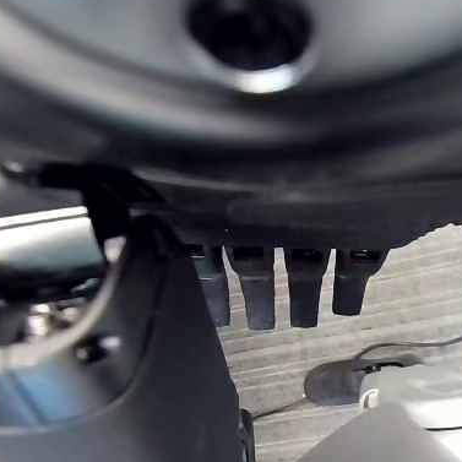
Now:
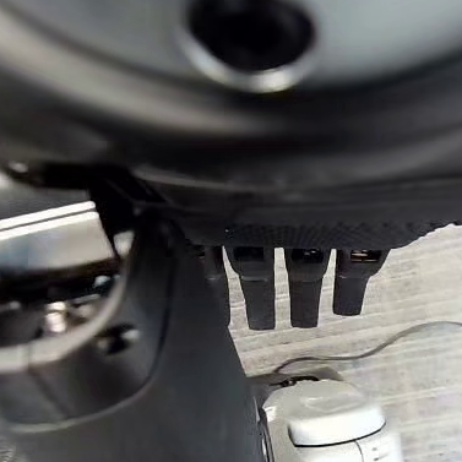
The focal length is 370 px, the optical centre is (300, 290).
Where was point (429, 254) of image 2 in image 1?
out of view
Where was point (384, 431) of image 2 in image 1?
out of view
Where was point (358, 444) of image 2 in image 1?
out of view
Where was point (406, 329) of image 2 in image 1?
out of view
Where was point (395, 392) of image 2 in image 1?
out of view
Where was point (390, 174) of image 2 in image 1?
on the gripper
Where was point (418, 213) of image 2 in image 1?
on the gripper
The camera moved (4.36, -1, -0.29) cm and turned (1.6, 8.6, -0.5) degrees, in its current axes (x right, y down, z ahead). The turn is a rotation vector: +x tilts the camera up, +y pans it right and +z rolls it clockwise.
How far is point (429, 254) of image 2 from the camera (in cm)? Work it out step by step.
Same point in image 1: out of view, so can't triangulate
Estimated depth ≈ 60.6 cm
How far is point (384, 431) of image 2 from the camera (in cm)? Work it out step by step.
Same point in image 1: out of view, so can't triangulate
Estimated depth ≈ 29.3 cm
